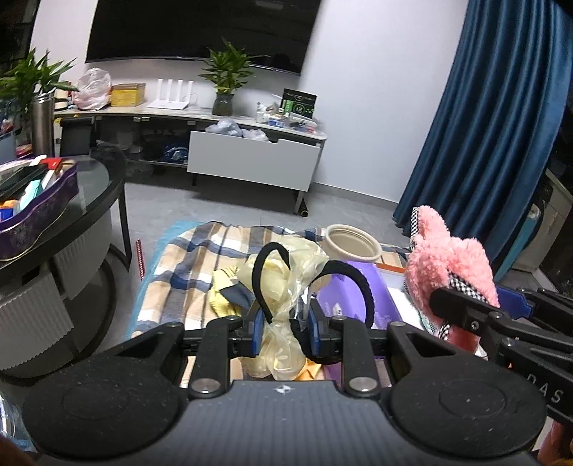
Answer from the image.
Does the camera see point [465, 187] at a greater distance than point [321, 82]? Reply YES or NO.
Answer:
NO.
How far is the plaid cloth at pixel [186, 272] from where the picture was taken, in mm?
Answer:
323 mm.
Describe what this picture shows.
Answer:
A black gripper reaches toward a cluttered pile of items on a checkered cloth, including a clear plastic bag and something purple, in a room with desks, potted plants and a blue curtain.
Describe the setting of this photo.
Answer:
It is an indoor room with a grey floor, white walls and desks along the back.
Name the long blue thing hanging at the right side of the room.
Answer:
a blue curtain
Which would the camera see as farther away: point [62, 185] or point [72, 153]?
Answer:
Point [72, 153].
